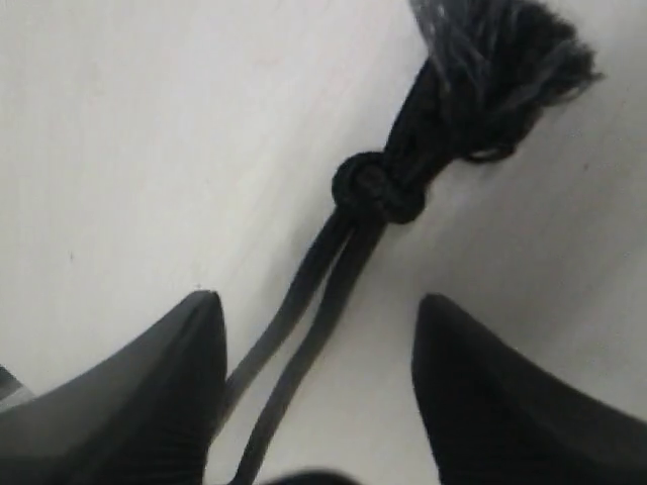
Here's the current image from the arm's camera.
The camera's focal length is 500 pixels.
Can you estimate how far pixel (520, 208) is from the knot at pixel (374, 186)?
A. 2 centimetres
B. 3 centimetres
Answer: B. 3 centimetres
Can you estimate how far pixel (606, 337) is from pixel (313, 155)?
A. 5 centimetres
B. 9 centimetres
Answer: B. 9 centimetres
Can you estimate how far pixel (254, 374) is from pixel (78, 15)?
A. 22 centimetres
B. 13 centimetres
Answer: B. 13 centimetres
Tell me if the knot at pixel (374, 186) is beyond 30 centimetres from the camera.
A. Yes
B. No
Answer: B. No
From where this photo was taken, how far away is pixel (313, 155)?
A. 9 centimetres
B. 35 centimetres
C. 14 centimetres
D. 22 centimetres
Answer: C. 14 centimetres
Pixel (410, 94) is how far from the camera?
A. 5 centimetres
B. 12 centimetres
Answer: B. 12 centimetres
